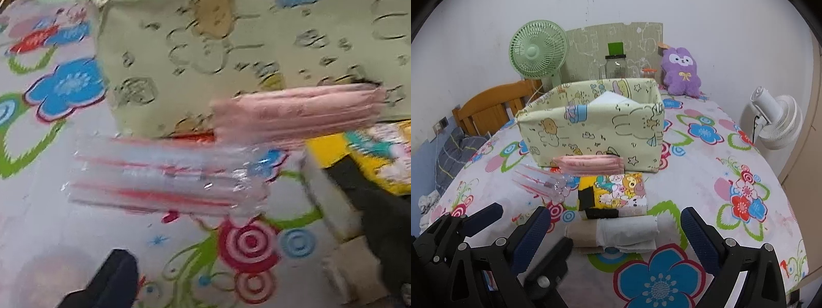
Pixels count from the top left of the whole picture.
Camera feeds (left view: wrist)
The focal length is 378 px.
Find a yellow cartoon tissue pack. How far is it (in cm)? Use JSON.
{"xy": [404, 155], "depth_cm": 17.5}
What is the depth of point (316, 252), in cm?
16.4
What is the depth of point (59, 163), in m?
0.206
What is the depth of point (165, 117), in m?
0.203
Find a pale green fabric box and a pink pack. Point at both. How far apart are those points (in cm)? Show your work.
Pale green fabric box: pixel (275, 32), depth: about 17.6 cm
Pink pack: pixel (293, 118), depth: about 19.5 cm
Gap in the image plane: about 4.2 cm
Depth gap = 19.5 - 17.6 = 1.9 cm
Distance = sqrt(gap in the image plane^2 + depth gap^2) = sqrt(4.2^2 + 1.9^2) = 4.6 cm
